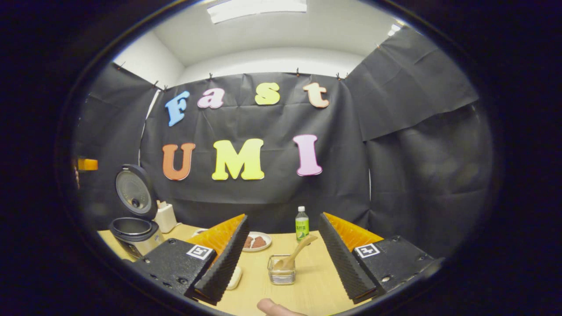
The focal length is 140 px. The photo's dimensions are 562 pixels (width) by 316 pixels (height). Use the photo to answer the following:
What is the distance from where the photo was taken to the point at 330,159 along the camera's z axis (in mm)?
933

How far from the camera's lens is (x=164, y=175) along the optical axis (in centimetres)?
80.1

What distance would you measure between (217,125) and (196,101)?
0.39m

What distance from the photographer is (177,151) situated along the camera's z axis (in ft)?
2.81

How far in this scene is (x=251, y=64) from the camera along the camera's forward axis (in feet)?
4.10

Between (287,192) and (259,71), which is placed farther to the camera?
(259,71)

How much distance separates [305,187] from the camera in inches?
35.13

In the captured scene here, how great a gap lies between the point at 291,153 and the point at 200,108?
0.86 meters

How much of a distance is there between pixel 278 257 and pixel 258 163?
65.6cm

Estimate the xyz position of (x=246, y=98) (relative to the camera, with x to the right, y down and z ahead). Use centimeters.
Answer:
(-29.2, -57.0, 100.3)

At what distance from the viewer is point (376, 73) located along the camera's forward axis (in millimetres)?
685

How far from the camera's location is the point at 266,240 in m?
0.61

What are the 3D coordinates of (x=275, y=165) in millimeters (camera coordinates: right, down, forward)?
(-42, 32, 916)

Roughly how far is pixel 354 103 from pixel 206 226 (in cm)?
157.5

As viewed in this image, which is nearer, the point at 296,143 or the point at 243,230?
the point at 243,230

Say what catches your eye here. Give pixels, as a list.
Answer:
- chopstick holder (281, 270)

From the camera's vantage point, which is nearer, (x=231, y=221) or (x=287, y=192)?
(x=231, y=221)

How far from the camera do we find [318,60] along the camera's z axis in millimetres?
1461
